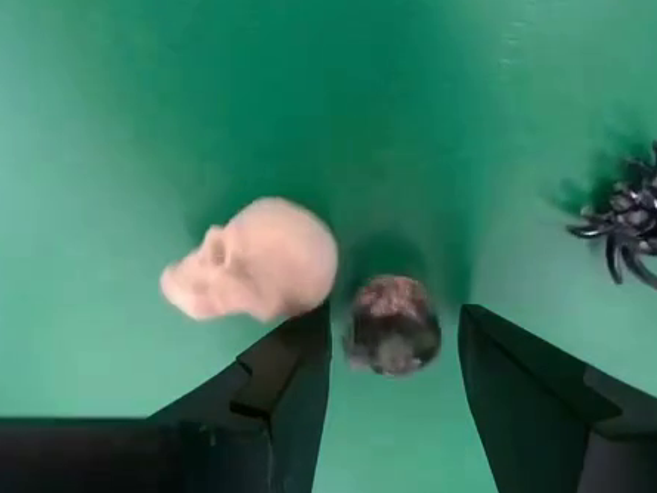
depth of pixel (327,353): 3.7 inches
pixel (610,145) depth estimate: 3.2 inches
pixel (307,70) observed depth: 3.1 inches
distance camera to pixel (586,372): 2.7 inches
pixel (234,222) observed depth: 3.2 inches
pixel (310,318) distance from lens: 3.6 inches
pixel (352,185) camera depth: 3.5 inches
